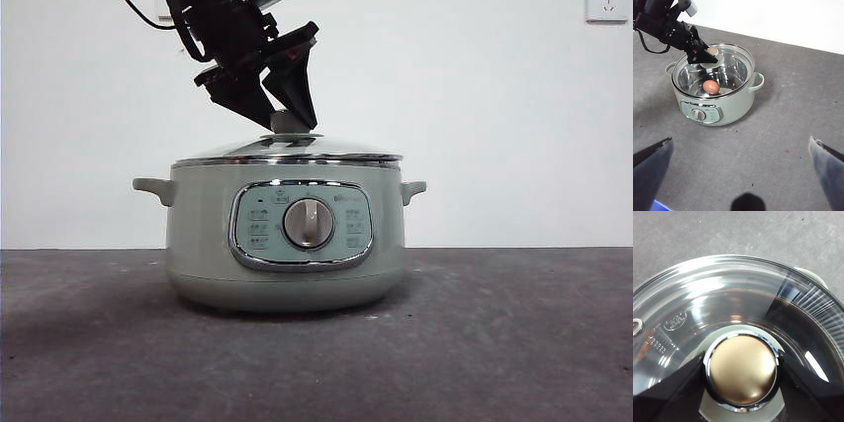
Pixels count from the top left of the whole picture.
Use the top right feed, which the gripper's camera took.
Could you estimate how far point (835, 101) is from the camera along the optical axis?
2.126 ft

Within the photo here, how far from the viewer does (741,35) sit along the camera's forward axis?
3.138 ft

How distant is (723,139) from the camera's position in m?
0.58

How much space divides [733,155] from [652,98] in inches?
14.40

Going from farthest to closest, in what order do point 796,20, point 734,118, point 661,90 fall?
point 796,20, point 661,90, point 734,118

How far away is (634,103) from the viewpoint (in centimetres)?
69.5

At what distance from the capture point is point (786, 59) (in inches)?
31.98

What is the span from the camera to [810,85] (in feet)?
2.31

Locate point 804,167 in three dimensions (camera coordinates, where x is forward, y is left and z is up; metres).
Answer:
(0.510, -0.170, -0.160)

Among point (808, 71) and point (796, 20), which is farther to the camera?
point (796, 20)

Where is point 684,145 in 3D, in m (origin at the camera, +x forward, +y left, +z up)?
(0.576, 0.154, -0.114)

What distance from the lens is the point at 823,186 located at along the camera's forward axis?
11.5 centimetres

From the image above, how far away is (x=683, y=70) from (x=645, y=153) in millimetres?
544

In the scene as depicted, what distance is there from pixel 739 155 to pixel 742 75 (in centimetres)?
24.2

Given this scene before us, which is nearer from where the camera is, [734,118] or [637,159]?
[637,159]

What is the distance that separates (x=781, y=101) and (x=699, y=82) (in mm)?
281

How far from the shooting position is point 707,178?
1.667 feet
